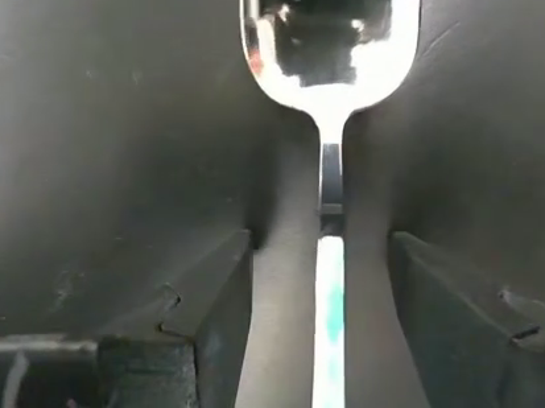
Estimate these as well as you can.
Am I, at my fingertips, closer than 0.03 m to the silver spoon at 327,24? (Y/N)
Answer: N.
